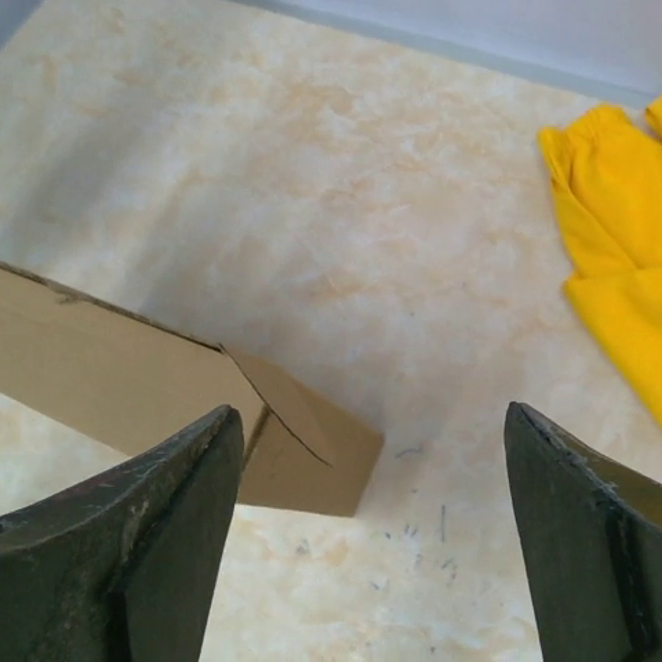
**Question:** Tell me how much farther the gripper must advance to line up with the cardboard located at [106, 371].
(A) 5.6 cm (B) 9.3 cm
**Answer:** (B)

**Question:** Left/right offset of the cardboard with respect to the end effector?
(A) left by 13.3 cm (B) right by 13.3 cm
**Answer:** (A)

